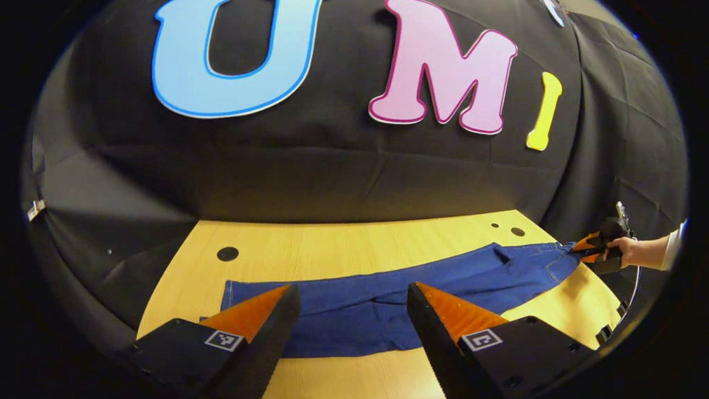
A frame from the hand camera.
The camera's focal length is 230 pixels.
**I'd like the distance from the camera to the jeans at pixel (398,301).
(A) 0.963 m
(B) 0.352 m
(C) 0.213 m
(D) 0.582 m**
(B)

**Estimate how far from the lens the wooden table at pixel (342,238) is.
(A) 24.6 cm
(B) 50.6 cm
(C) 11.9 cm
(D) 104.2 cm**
(B)

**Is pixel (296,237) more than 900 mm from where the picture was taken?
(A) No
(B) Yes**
(A)

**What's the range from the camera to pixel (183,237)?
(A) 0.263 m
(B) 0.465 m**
(B)

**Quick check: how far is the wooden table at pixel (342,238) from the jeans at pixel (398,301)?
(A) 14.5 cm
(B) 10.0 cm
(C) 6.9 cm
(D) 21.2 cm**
(D)

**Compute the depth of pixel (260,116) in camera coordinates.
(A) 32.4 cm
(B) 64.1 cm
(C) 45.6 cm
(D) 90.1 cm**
(A)

